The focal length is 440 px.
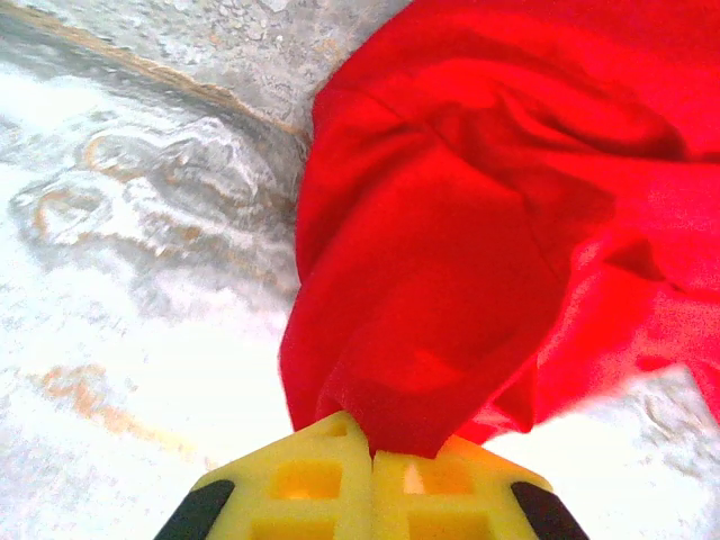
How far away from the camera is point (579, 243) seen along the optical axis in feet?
0.562

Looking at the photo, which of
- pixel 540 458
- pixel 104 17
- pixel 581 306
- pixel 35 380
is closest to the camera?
pixel 104 17

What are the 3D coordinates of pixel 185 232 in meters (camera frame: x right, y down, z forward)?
(-0.064, -0.014, 0.155)

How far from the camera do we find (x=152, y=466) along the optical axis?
18.0 cm

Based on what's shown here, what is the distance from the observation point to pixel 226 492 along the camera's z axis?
0.200ft

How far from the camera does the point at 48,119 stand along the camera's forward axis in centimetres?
13.4

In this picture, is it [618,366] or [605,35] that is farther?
[618,366]

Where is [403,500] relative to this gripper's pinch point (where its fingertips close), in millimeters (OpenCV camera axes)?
(4, -4, -34)

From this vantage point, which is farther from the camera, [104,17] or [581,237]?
[581,237]

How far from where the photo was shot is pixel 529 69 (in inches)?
6.25

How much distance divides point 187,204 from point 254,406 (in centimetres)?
8.8

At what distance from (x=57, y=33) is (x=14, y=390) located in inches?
4.75

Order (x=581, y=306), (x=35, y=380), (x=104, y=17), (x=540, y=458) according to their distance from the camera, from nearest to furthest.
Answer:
(x=104, y=17) → (x=35, y=380) → (x=581, y=306) → (x=540, y=458)

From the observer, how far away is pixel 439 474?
0.228ft

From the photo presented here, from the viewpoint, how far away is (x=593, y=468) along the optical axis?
26.6 cm

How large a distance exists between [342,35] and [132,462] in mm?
183

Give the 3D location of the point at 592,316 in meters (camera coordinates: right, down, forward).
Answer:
(0.104, 0.021, 0.201)

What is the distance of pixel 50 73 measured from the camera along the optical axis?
0.130 metres

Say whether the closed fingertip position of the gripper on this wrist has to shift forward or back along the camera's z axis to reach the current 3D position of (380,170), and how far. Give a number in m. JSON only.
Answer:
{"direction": "forward", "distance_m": 0.061}

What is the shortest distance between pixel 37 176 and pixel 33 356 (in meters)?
0.063

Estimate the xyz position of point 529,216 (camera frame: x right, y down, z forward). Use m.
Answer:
(0.063, -0.021, 0.168)

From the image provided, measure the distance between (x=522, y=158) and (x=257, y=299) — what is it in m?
0.116

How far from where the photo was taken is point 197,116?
0.145 meters

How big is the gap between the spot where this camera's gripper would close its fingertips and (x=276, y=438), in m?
0.115

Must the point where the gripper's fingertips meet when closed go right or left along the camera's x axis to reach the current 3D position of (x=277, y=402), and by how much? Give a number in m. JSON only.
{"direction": "left", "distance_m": 0.039}

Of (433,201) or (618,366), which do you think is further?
(618,366)

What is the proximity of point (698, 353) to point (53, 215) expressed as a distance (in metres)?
0.293
